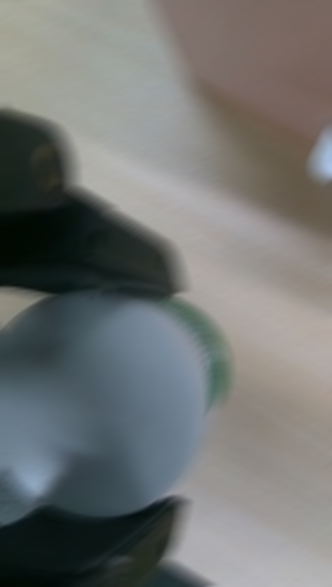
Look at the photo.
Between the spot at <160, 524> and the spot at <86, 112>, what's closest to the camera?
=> the spot at <160, 524>
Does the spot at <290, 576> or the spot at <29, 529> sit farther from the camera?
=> the spot at <290, 576>
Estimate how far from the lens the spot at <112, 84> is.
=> about 23.3cm
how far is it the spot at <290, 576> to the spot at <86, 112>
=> about 22.6cm
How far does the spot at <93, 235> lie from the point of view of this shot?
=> about 7.8cm
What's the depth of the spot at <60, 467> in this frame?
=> about 8.7cm
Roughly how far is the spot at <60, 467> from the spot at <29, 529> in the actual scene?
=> about 1.1cm
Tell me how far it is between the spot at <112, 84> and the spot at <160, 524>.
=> about 19.6cm
